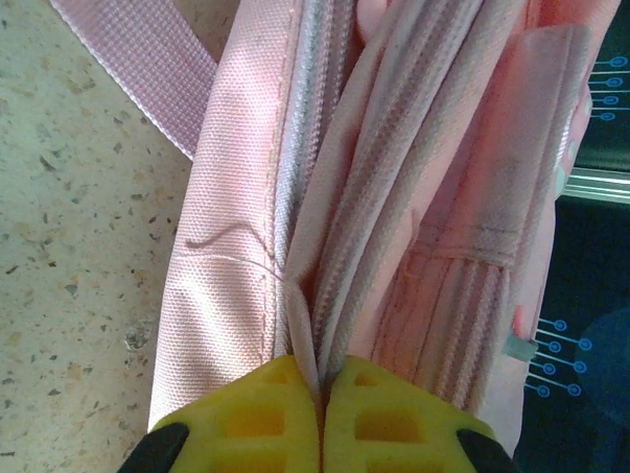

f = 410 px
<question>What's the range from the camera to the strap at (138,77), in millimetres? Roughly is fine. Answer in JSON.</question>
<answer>{"answer_mm": 100}</answer>
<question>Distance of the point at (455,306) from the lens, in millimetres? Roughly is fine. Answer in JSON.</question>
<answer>{"answer_mm": 107}</answer>
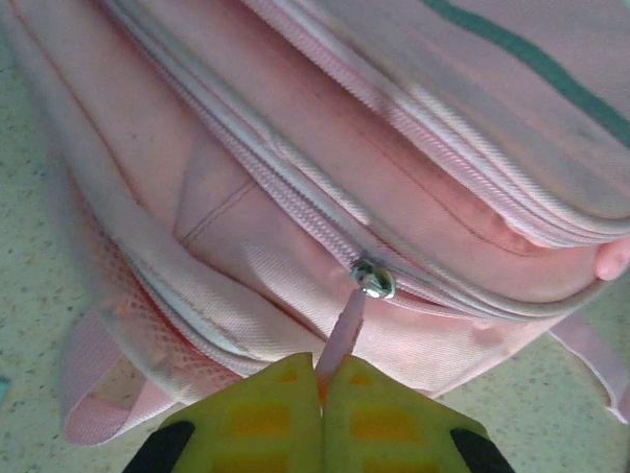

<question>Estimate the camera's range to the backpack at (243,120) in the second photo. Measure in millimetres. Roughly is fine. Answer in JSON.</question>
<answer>{"answer_mm": 128}</answer>
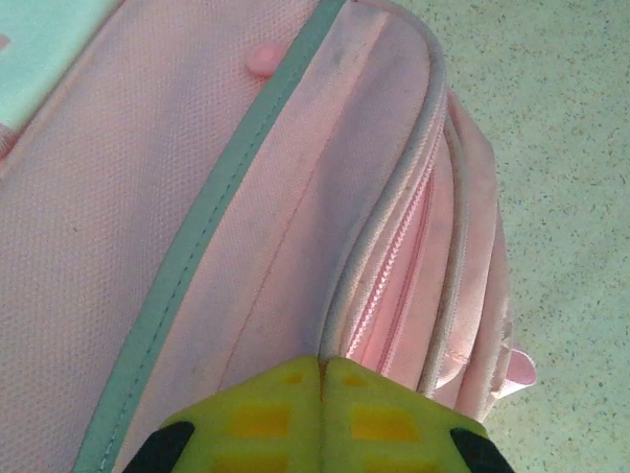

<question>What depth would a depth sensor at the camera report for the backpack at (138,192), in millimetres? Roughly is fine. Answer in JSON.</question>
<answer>{"answer_mm": 126}</answer>
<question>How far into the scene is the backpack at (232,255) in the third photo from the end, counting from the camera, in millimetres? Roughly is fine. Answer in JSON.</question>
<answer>{"answer_mm": 94}</answer>
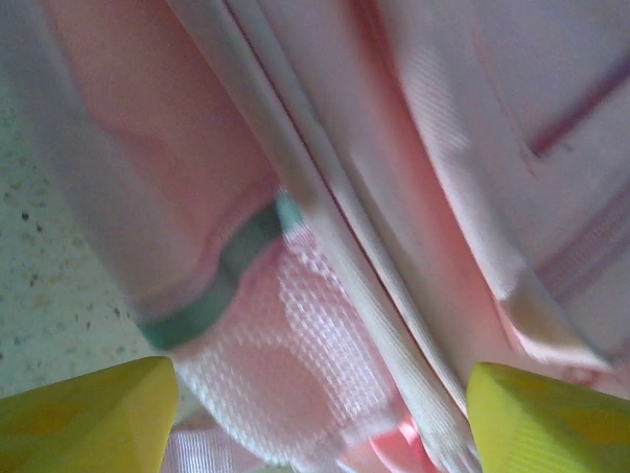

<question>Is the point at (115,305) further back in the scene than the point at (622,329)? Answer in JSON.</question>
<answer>{"answer": true}</answer>
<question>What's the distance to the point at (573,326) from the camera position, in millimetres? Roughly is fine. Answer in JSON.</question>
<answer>{"answer_mm": 90}</answer>
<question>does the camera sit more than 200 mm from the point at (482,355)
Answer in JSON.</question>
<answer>{"answer": false}</answer>
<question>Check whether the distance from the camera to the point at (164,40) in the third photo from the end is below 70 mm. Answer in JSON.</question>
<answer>{"answer": false}</answer>
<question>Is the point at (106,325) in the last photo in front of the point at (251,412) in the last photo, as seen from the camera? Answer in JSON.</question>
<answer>{"answer": false}</answer>
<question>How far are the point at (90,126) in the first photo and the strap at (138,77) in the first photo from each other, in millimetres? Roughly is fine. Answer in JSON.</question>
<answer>{"answer_mm": 17}</answer>
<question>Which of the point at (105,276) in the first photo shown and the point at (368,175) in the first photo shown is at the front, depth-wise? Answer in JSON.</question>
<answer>{"answer": "point at (368,175) in the first photo shown"}</answer>
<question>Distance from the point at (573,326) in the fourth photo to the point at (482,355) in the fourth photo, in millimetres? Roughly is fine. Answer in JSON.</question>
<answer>{"answer_mm": 22}</answer>
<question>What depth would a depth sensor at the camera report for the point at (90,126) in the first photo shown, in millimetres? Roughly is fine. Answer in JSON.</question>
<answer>{"answer_mm": 95}</answer>
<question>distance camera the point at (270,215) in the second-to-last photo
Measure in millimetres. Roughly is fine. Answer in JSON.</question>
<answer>{"answer_mm": 121}</answer>
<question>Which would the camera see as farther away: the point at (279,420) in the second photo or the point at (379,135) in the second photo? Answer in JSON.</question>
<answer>{"answer": "point at (379,135) in the second photo"}</answer>
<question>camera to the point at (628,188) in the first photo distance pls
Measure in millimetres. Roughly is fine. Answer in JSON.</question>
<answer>{"answer_mm": 663}</answer>
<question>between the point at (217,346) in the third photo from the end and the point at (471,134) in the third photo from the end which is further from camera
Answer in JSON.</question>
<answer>{"answer": "point at (217,346) in the third photo from the end"}</answer>
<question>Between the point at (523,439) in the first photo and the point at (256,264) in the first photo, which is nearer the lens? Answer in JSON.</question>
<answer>{"answer": "point at (256,264) in the first photo"}</answer>
